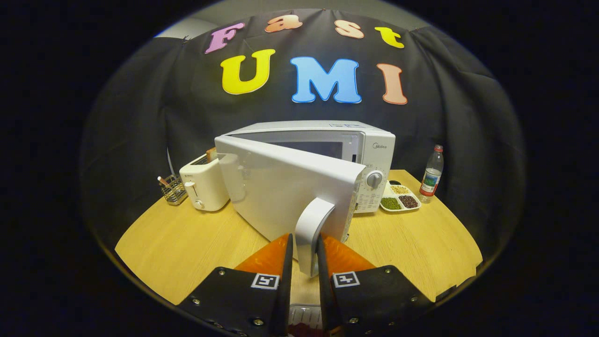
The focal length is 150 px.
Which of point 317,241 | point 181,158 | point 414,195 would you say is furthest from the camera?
point 181,158

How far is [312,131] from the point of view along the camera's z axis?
0.956ft

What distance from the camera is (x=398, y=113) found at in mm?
645

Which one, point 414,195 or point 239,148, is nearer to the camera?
point 239,148

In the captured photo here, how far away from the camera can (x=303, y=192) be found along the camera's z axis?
5.97 inches

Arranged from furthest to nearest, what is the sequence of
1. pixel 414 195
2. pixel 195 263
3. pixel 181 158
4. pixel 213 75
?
1. pixel 181 158
2. pixel 213 75
3. pixel 414 195
4. pixel 195 263

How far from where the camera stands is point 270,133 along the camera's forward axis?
11.57 inches

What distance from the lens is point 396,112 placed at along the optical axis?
25.45 inches

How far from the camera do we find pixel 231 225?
35.7 centimetres

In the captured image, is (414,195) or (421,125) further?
(421,125)

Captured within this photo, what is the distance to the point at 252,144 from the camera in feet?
0.666

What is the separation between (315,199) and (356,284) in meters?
0.094

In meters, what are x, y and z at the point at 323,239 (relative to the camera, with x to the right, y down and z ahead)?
(0.017, 0.066, 0.124)

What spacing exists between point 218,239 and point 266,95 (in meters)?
0.719

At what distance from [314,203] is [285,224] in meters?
0.091

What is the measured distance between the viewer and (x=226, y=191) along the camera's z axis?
443mm

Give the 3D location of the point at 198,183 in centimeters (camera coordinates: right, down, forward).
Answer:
(-29.5, 3.0, 35.8)

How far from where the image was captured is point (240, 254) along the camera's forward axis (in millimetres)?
272

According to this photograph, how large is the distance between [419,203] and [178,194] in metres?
0.843

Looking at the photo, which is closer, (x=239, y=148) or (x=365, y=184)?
(x=239, y=148)

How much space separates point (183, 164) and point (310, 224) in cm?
103.1

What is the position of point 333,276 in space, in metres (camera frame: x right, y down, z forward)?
(0.017, 0.065, 0.066)

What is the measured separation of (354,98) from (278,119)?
0.399m
